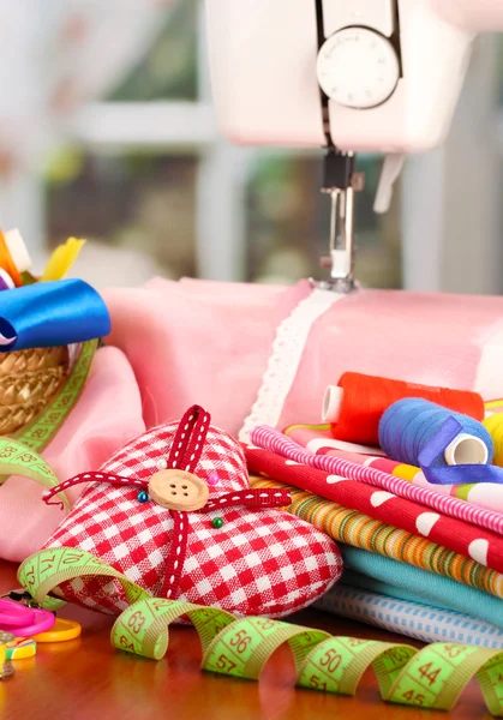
[INFO] longest side of the red thread spool at (377,399): 3 inches
[INFO] depth to the red gingham heart pincushion: 29 inches
[INFO] Euclidean the red thread spool at (377,399)–the red gingham heart pincushion at (193,540): 5 inches
[INFO] distance between the blue thread spool at (423,429) and the sewing machine dial at (358,67): 9 inches
[INFO] the red gingham heart pincushion length: 5 inches
